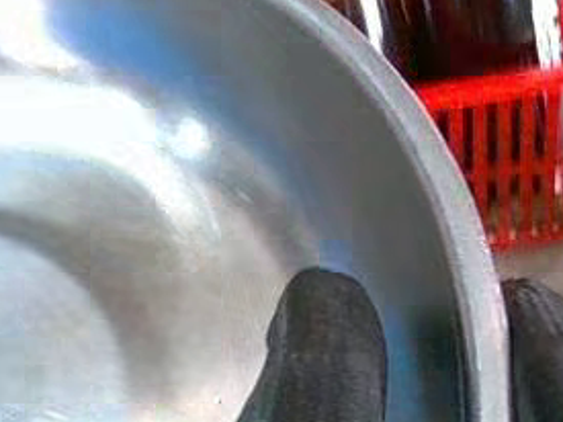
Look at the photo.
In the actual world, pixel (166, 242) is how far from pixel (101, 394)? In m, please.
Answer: Just about 0.028 meters.
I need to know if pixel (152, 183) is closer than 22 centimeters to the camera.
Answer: yes
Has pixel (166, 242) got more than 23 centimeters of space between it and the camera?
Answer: no
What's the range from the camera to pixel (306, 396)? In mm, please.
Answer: That's 71 millimeters.
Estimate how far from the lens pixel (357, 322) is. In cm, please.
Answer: Close to 8.2 centimeters.
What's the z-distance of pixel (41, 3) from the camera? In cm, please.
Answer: 15.6 centimeters.
